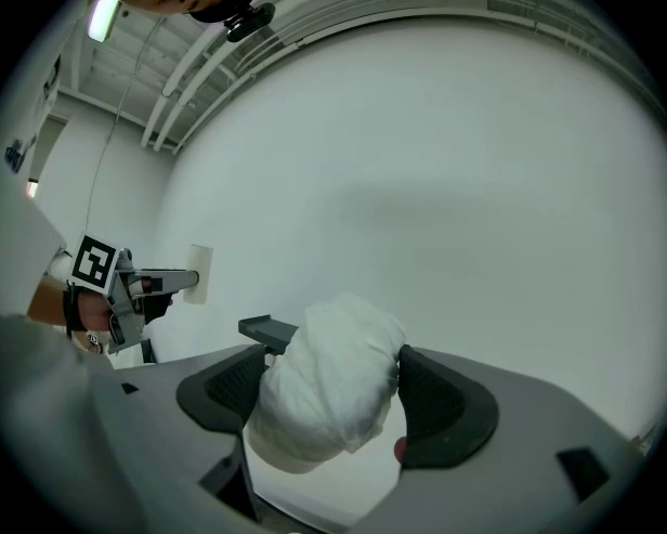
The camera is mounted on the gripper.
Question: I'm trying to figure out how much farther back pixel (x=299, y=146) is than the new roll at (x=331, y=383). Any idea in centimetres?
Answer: 30.4 cm farther.

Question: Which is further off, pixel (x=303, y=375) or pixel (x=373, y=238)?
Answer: Pixel (x=373, y=238) is further.

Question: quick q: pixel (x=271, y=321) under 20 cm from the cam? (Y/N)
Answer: N

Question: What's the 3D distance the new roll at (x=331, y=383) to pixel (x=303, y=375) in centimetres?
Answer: ~1.4 cm

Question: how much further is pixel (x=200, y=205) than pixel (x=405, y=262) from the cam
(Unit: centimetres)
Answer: Pixel (x=200, y=205) sits 34.4 cm further back.

